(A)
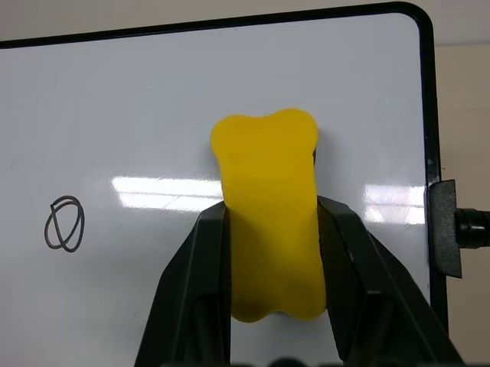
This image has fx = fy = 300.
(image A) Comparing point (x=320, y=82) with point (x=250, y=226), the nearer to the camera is point (x=250, y=226).
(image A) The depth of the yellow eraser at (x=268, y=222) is 9.1 cm.
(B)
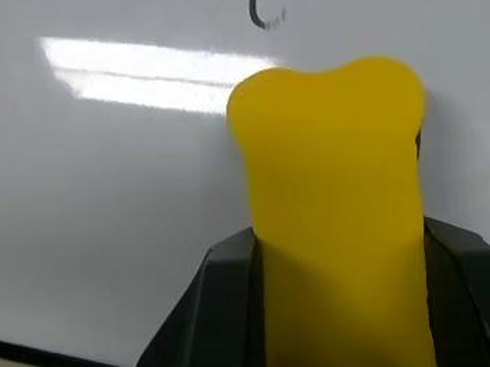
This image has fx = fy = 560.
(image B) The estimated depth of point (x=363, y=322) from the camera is 8.8 cm.
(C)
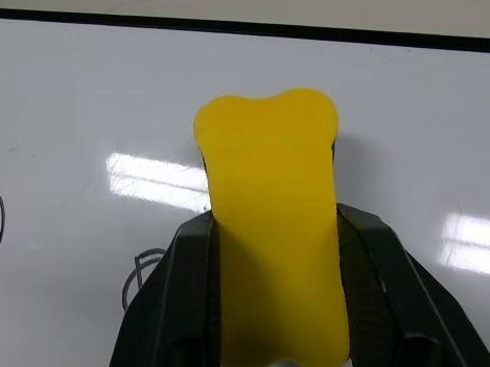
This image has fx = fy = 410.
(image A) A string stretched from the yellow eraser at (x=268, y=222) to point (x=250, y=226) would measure 0.6 cm.
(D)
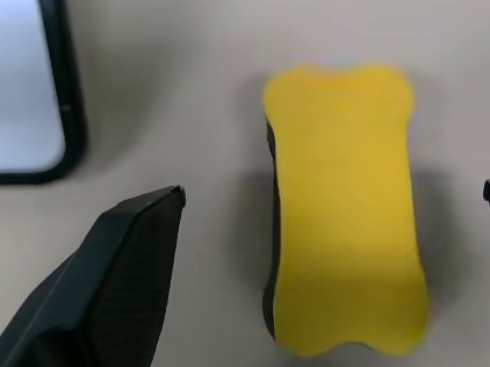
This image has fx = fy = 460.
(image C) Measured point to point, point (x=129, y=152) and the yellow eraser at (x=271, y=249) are 7.3 cm apart.
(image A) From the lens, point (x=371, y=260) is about 6.7 cm away.
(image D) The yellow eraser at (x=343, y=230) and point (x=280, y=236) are 1.4 cm apart.
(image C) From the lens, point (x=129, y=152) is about 14.1 cm away.
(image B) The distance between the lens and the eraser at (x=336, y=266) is 9.0 cm.
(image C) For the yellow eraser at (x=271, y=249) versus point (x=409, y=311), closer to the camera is point (x=409, y=311).
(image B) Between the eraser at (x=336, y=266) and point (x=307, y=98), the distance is 2.9 cm.
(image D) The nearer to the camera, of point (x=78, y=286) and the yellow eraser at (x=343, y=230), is point (x=78, y=286).
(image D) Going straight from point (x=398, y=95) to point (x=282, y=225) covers 4.0 cm.
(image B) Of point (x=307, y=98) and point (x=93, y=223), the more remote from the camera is point (x=93, y=223).
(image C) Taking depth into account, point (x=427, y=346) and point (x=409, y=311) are 0.6 cm apart.
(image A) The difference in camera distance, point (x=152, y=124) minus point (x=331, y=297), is 4.9 cm.
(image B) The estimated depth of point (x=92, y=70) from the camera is 13.0 cm.
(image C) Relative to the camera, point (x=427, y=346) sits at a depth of 6.2 cm.
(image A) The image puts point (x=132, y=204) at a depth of 12.7 cm.
